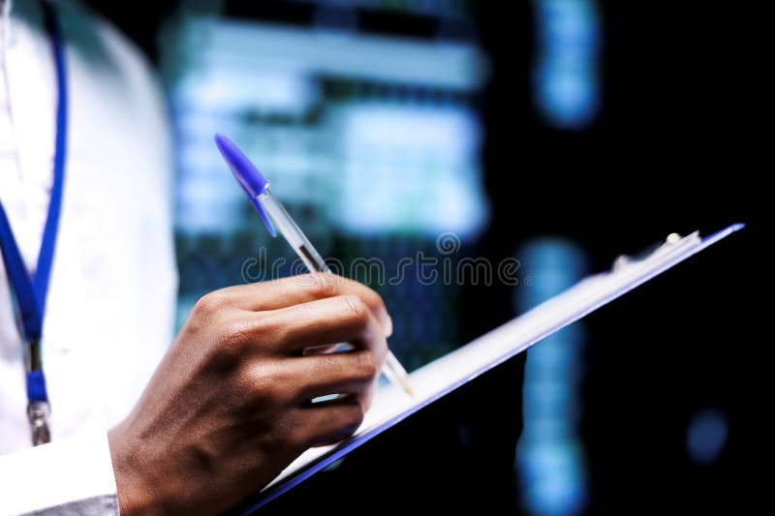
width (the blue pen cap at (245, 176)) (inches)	0.4
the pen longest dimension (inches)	6.1
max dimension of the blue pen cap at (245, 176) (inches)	2.2
